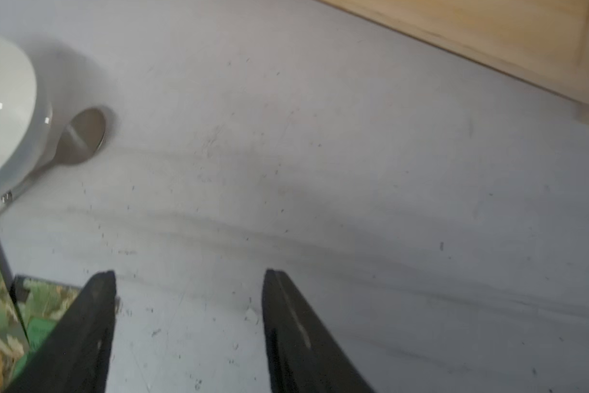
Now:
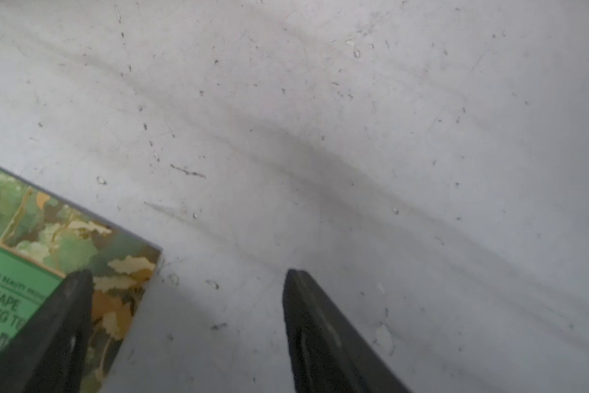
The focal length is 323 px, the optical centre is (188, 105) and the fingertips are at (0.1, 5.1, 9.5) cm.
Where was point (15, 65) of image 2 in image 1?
[37, 225]
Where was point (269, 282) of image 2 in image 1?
[179, 300]
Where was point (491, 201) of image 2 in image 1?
[306, 214]
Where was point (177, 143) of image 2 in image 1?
[120, 239]
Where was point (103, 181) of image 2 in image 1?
[86, 270]
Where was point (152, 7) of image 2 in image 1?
[96, 171]
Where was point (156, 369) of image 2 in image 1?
[128, 363]
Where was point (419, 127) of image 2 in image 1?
[252, 184]
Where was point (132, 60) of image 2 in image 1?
[91, 202]
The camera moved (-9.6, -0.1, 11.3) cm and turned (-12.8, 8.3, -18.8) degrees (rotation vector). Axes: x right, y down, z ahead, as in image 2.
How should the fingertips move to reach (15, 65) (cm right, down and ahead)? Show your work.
In image 1: (37, 225)
Lens distortion: small, but non-square pixels can throw off triangulation
Depth ~ 11.9 cm
Right of the camera = (x - centre x) * depth / focal length = (15 - 188) * 11.9 / 323 = -6.4 cm
Down from the camera = (y - centre y) * depth / focal length = (65 - 105) * 11.9 / 323 = -1.5 cm
From the fingertips = (right, down, depth) - fingertips = (-6.4, -1.5, 11.9) - (0.1, 5.1, 9.5) = (-6.5, -6.6, 2.4) cm
Between the fingers? no
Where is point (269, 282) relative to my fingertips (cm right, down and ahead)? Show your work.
In image 1: (179, 300)
Lens distortion: small
Corrected for the turn = (179, 300) rotated by (12.8, -8.3, 18.8) degrees = (88, 197)
Disparity in x = 88 - 269 = -181 px
Pixels from centre = 88 - 188 = -100 px
Depth = (focal length * move right - pixels from centre * move ahead) / disparity = (323 * (-9.6) - (-100) * 11.3) / (-181) = (-3100.8 - (-1130)) / (-181) = -1970.8 / (-181) = 10.9 cm
Right of the camera ~ 2.7 cm
Down from the camera ~ 5.6 cm
From the fingertips = (right, down, depth) - fingertips = (2.7, 5.6, 10.9) - (0.1, 5.1, 9.5) = (2.6, 0.5, 1.4) cm
Between the fingers? maybe
